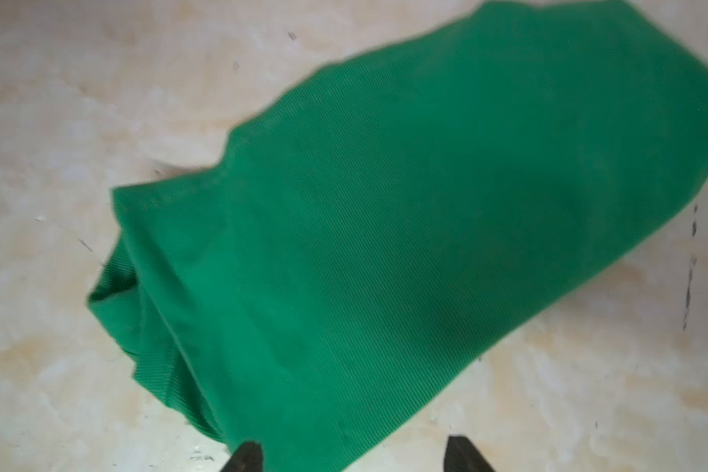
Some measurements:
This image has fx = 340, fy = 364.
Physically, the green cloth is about 34.3cm in length.
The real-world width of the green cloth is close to 19.3cm.
